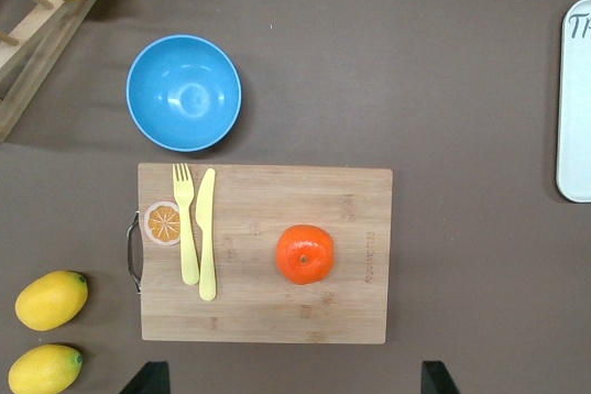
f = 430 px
**Question:** How far back from the lens is the orange @ (304, 248), in cm?
**Answer:** 50.9 centimetres.

**Question:** What lateral offset separates the cutting board @ (258, 306) from the gripper's fingertips, in cm?
**Answer:** Left by 7.9 centimetres.

**Question:** Along the gripper's axis, how far is the cutting board @ (258, 306) ahead of the jaws, in cm?
**Answer:** 40.1 centimetres.

**Question:** Compute the distance from the fingertips to the pale yellow fork. Use cm.
**Answer:** 42.7 centimetres.

